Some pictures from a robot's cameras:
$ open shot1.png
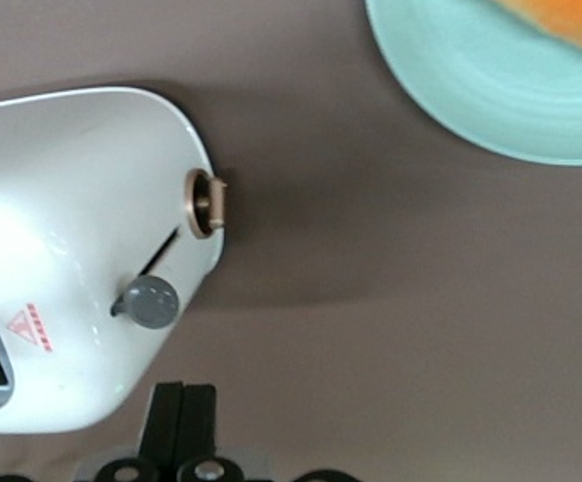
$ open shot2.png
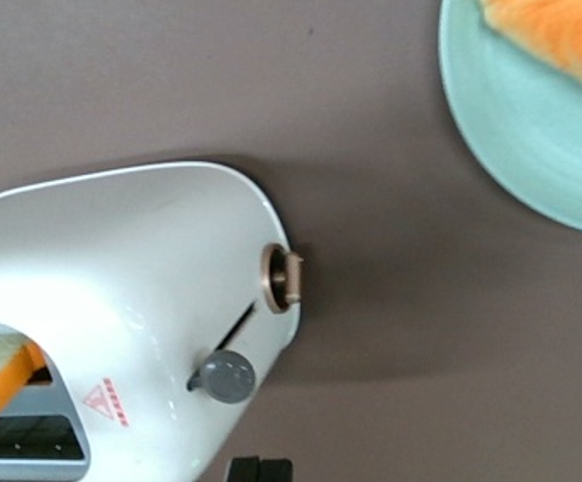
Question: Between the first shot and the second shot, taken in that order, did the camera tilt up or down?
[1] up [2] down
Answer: 1

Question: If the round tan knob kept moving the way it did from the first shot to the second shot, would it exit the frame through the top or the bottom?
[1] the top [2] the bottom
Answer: 2

